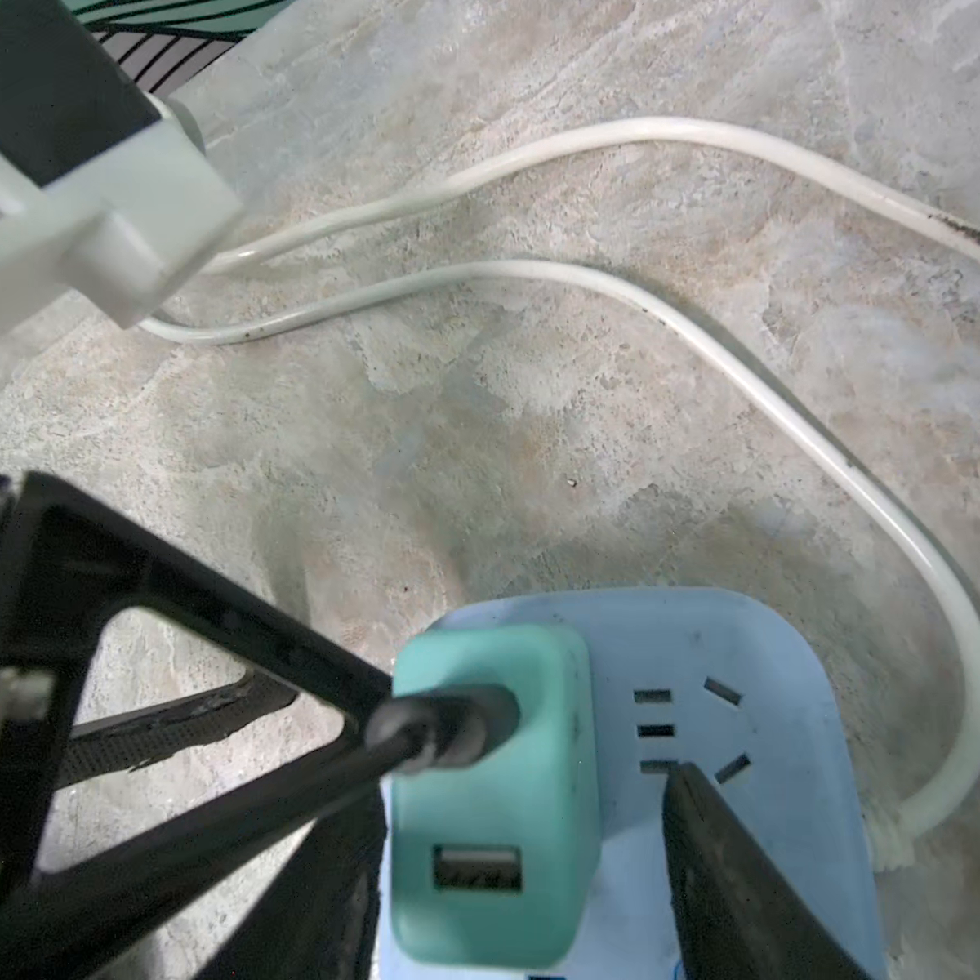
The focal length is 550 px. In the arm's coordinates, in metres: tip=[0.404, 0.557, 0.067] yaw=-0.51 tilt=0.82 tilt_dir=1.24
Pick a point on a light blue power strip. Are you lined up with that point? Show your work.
Light blue power strip: pixel (775, 670)
Going straight down, the gripper lands at: (513, 798)
Gap right in the picture ≈ 0.050 m
Gap up in the picture ≈ 0.020 m
Picture right, in the arm's axes = (cos(yaw), sin(yaw)) = (cos(-0.51), sin(-0.51)) = (0.873, -0.488)
Picture up, in the arm's axes = (-sin(yaw), cos(yaw)) = (0.488, 0.873)
Move = gap right * picture right + gap up * picture up = 0.050 * (0.873, -0.488) + 0.020 * (0.488, 0.873) = (0.053, -0.007) m
New position = tip + move = (0.404, 0.557) + (0.053, -0.007) = (0.457, 0.550) m
Distance to move = sqrt(0.053^2 + (-0.007)^2) = 0.053 m
Lined up (within 0.02 m)? 0.053 >= 0.02, so no
